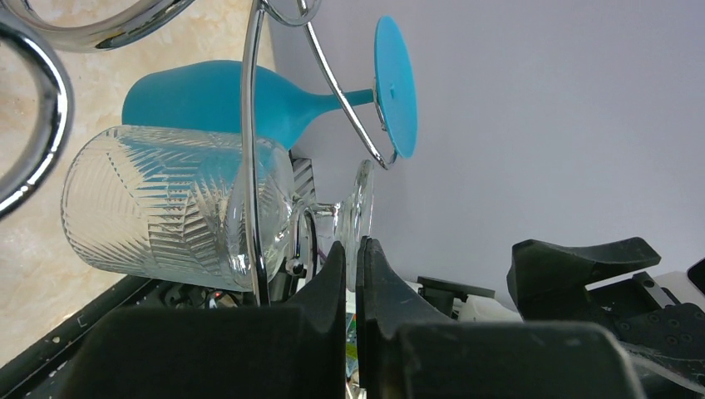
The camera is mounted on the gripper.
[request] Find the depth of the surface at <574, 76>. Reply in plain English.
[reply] The estimated depth of the surface at <574, 76> from the camera is 51.9 centimetres.
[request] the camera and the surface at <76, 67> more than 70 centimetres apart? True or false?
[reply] false
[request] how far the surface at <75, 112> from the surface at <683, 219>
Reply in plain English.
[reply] A straight line from the surface at <75, 112> to the surface at <683, 219> would be 81.7 centimetres long.
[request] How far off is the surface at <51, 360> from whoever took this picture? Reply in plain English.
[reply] The surface at <51, 360> has a depth from the camera of 36.9 centimetres.
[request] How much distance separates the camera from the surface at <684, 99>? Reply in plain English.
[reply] The surface at <684, 99> sits 48.2 centimetres from the camera.
